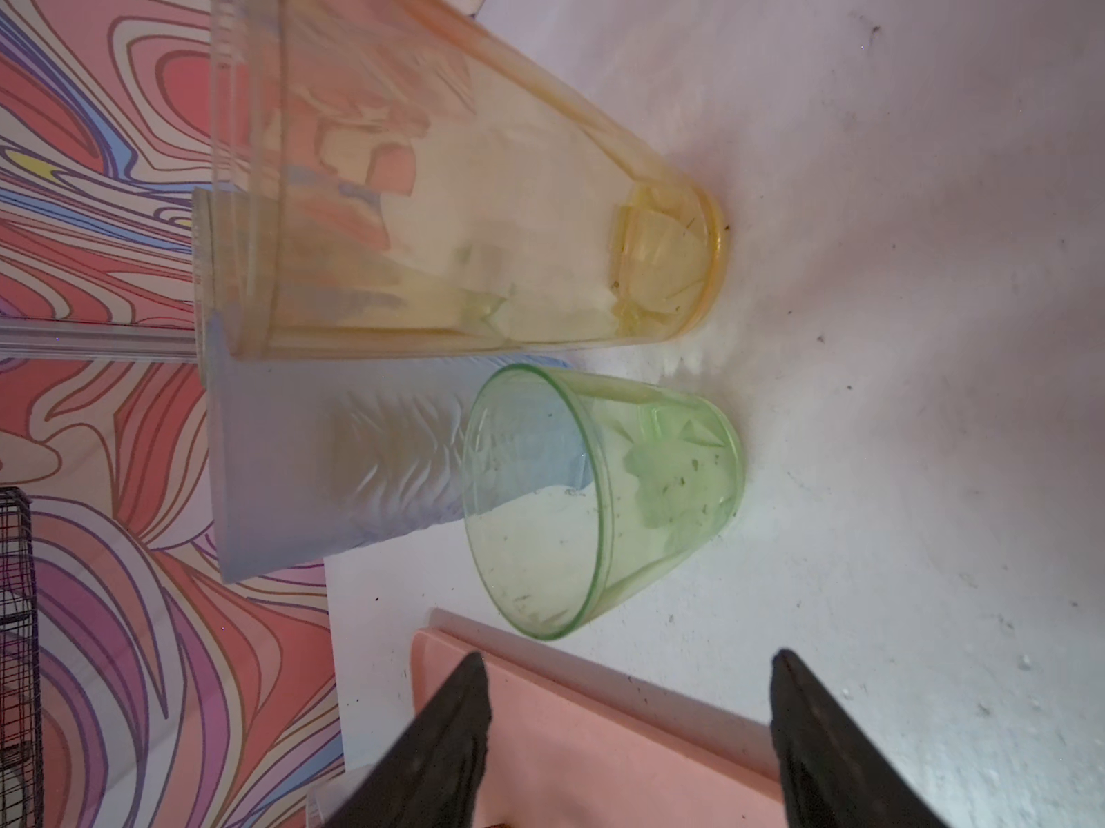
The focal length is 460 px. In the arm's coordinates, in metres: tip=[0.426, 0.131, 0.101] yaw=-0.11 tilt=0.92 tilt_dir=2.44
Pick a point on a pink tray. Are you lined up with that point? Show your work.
Pink tray: at (580, 766)
Spot straight below the gripper: (806, 573)
Error right in the image ≈ -0.119 m
Error up in the image ≈ -0.122 m
Image right, in the arm's axes = (cos(yaw), sin(yaw)) = (cos(-0.11), sin(-0.11)) = (0.994, -0.110)
Image up, in the arm's axes = (-sin(yaw), cos(yaw)) = (0.110, 0.994)
Move = error right * image right + error up * image up = -0.119 * (0.994, -0.110) + (-0.122) * (0.110, 0.994) = (-0.132, -0.108) m
Target = tip + move = (0.426, 0.131) + (-0.132, -0.108) = (0.294, 0.023) m
Distance to move = sqrt((-0.132)^2 + (-0.108)^2) = 0.171 m
Lined up (within 0.02 m)? 0.171 >= 0.02, so no
